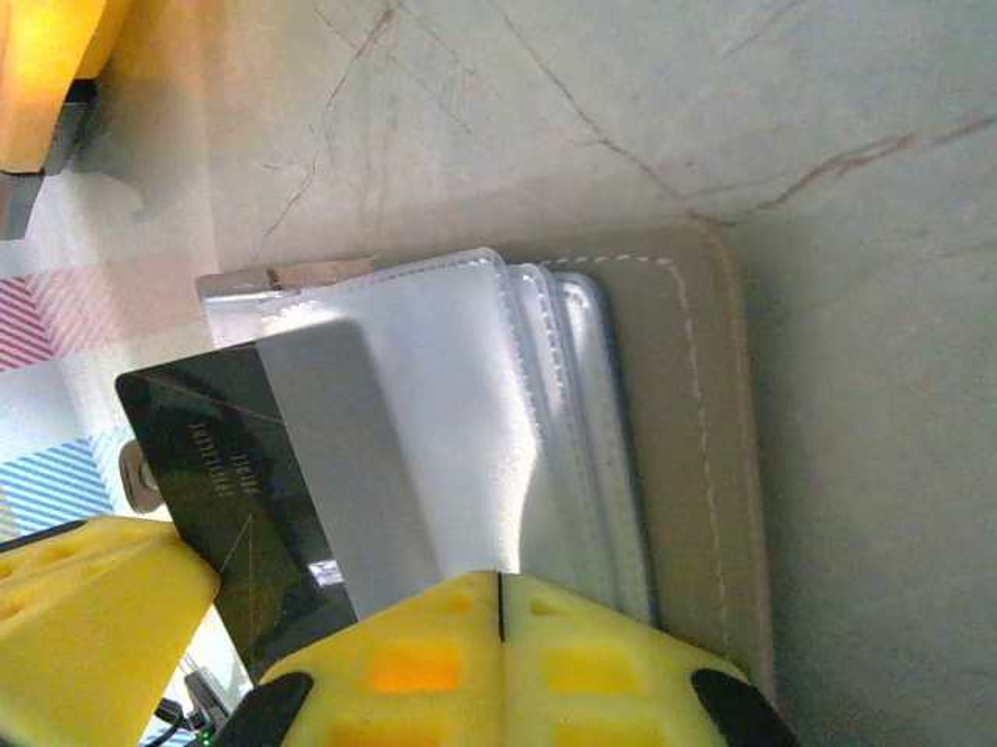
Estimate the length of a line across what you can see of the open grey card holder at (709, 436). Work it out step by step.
Real span ≈ 4.8 cm
Edges: (607, 234), (771, 621)
Apparent span = √((771 - 607)² + (621 - 234)²) = 420 px
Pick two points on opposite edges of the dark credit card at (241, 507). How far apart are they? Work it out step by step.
Real span ≈ 2.6 cm
Edges: (180, 530), (304, 484)
Apparent span = √((304 - 180)² + (530 - 484)²) = 132 px
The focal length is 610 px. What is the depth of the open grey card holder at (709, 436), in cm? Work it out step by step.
Distance = focal length · real span / apparent span = 610 · 4.8 / 420 = 7.0 cm
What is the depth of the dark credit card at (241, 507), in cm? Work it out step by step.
Distance = focal length · real span / apparent span = 610 · 2.6 / 132 = 12.0 cm
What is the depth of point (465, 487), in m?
0.094
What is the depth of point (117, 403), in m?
0.379
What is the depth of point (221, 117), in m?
0.140
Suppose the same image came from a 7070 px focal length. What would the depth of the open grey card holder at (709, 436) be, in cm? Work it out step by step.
Distance = focal length · real span / apparent span = 7070 · 4.8 / 420 = 80.8 cm
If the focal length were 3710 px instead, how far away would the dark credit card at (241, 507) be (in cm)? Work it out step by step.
Distance = focal length · real span / apparent span = 3710 · 2.6 / 132 = 73.1 cm
